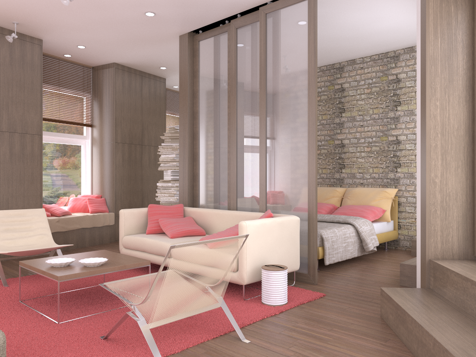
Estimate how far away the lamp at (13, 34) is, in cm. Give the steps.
Opposite edges: (18, 23), (8, 41)
Real size ≈ 28.2 cm
Size in pixels = √((18 - 8)² + (41 - 23)²) = 21 px
Focal length ≈ 410 px
Depth = focal length · real size / size in pixels = 410 · 28.2 / 21 = 550.6 cm
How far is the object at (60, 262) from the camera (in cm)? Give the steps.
Opposite edges: (45, 261), (75, 260)
Real size ≈ 26.0 cm
Size in pixels = √((75 - 45)² + (261 - 260)²) = 30 px
Depth = focal length · real size / size in pixels = 410 · 26.0 / 30 = 355.3 cm
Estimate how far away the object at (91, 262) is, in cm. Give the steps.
Opposite edges: (79, 261), (107, 260)
Real size ≈ 24.6 cm
Size in pixels = √((107 - 79)² + (261 - 260)²) = 28 px
Depth = focal length · real size / size in pixels = 410 · 24.6 / 28 = 360.2 cm
